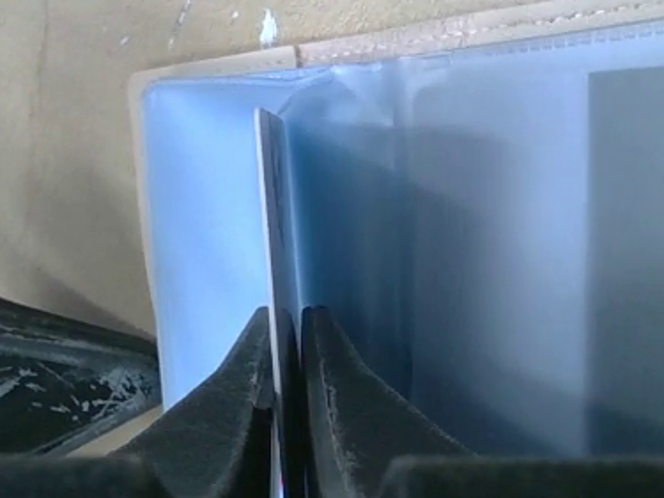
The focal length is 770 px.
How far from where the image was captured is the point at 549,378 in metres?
0.121

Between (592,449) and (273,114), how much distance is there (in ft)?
0.264

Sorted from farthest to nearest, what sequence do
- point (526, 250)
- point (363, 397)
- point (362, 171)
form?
point (362, 171) > point (526, 250) > point (363, 397)

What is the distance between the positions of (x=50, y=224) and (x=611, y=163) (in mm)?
178

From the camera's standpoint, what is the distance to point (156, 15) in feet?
0.601

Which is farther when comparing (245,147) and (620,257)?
(245,147)

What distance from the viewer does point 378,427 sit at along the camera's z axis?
8.7cm

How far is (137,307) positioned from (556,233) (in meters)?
0.128

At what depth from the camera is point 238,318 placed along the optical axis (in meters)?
0.165

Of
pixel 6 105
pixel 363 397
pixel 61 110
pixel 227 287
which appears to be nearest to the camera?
pixel 363 397

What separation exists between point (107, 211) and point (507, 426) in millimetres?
131

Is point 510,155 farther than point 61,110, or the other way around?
point 61,110

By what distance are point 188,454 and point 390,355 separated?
2.68 inches

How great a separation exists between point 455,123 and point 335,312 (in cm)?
4.2

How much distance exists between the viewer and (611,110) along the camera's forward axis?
111mm

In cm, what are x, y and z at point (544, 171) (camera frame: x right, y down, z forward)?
(3.2, -1.2, 11.9)

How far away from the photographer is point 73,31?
0.688ft

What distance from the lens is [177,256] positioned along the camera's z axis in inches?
7.00

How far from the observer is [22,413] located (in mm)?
185

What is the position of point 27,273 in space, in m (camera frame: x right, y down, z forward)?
(-0.101, 0.008, 0.252)

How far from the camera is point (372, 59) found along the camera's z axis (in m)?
0.142

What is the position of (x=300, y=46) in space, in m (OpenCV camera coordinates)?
(-0.006, -0.040, 0.154)

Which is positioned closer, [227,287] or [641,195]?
[641,195]
